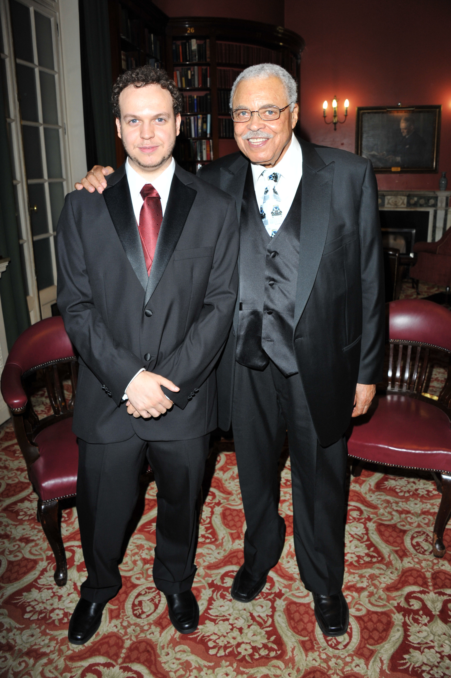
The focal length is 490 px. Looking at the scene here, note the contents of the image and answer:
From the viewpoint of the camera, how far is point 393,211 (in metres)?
8.66

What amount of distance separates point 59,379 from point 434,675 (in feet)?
6.18

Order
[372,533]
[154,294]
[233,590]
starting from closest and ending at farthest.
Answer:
[154,294] < [233,590] < [372,533]

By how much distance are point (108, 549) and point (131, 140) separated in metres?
1.30

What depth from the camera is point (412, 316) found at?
231 centimetres

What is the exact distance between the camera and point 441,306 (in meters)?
2.28

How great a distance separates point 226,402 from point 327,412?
342 millimetres

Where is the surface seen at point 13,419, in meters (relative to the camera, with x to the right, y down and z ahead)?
(-0.81, 0.31, 1.86)

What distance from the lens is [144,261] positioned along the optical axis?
1.43m

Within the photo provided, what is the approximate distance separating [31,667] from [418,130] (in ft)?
30.1

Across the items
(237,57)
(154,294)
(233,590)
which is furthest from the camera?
(237,57)

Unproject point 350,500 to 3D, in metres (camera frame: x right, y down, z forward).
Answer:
(0.64, 0.82, 2.46)

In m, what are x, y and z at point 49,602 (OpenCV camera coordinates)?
(-0.67, 1.01, 1.86)

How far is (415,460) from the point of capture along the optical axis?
2004 mm

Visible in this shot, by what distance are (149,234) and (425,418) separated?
148 cm

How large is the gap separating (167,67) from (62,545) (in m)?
6.63

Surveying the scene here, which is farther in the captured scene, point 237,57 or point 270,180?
point 237,57

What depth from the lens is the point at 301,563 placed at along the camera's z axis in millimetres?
1749

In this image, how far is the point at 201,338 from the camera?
4.79ft

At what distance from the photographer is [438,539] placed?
205 cm

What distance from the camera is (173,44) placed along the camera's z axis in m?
6.79

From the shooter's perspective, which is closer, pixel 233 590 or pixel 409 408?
pixel 233 590

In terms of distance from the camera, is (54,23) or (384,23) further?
(384,23)
